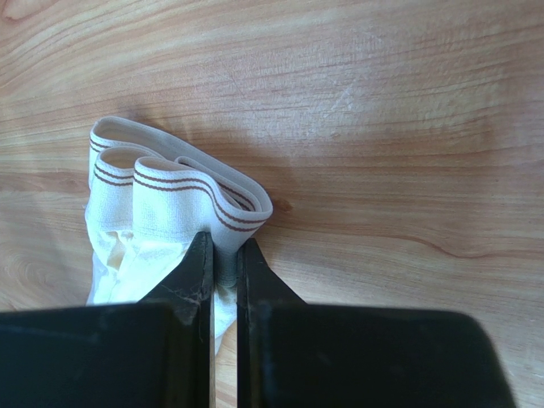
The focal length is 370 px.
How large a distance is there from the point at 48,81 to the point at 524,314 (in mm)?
218

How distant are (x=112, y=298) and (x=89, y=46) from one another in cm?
12.1

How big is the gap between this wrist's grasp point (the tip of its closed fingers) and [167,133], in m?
0.05

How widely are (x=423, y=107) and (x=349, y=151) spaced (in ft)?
0.08

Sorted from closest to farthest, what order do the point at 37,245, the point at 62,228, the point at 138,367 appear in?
the point at 138,367
the point at 62,228
the point at 37,245

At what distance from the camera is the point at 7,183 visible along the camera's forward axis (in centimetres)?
24.4

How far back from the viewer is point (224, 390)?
0.720 feet

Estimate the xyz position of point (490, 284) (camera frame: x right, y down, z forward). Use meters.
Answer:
(0.065, 0.024, 0.117)

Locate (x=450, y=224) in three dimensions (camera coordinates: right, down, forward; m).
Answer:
(0.053, 0.006, 0.115)

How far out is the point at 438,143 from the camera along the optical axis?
0.11 m

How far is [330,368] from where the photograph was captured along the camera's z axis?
0.03 meters

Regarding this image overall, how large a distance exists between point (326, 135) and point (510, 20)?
52 mm

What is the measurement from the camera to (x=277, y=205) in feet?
0.46

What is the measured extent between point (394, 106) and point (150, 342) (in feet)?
0.32

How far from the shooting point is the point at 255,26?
0.377 feet

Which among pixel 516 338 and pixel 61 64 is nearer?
pixel 516 338

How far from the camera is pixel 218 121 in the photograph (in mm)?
137

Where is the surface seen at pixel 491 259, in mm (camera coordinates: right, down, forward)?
(64, 16, 114)

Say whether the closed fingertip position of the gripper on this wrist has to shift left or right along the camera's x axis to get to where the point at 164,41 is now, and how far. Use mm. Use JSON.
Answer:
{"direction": "left", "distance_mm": 23}

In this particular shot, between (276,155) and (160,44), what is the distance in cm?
6.1

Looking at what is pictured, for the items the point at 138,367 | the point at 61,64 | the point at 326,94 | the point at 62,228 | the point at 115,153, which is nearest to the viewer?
the point at 138,367

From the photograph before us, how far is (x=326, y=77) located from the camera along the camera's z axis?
11.2 centimetres

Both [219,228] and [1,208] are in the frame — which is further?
[1,208]

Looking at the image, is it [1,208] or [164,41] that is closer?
[164,41]

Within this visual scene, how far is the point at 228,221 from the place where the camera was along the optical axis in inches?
4.76

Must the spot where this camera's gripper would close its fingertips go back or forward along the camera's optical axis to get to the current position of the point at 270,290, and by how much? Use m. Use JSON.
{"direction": "back", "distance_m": 0.060}

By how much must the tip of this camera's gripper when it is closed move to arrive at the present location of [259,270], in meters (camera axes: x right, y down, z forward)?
(0.013, 0.002, -0.044)
